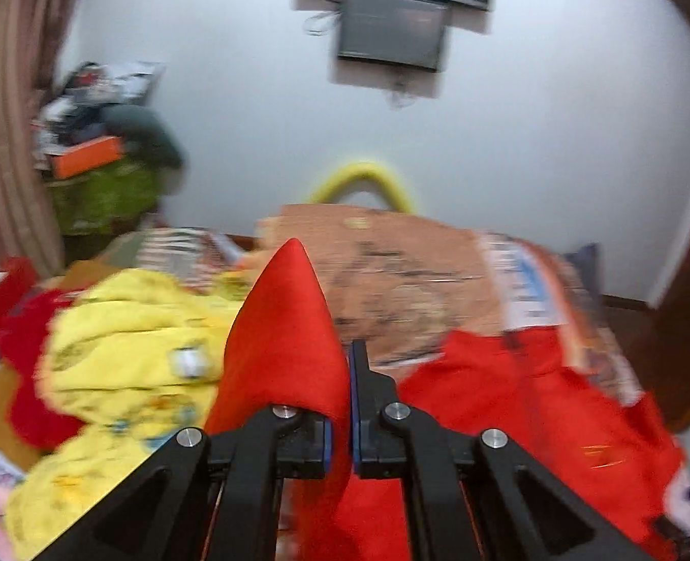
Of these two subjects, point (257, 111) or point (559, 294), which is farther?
point (257, 111)

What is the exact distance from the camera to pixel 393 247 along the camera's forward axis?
53.3 centimetres

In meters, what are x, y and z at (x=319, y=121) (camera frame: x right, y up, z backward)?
(-0.100, 0.621, -1.110)

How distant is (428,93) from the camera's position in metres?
1.006

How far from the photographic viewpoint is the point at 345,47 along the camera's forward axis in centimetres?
86.9

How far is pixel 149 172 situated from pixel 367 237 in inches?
47.01

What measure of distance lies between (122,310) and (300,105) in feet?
3.425

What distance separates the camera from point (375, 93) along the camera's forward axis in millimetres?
1026

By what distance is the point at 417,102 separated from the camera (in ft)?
3.388

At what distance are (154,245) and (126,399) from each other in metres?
0.597

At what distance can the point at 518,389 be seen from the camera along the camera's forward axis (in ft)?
1.119

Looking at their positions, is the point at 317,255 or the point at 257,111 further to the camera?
the point at 257,111

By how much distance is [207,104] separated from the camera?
1072 mm

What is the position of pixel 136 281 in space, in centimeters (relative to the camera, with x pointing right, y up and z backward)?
(-31.9, -0.4, -40.1)

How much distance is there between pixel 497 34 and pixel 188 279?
134.6 centimetres

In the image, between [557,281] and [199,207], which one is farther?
[199,207]

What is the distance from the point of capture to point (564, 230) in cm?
125.5

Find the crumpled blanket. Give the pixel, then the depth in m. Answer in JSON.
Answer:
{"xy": [138, 329], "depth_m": 0.322}
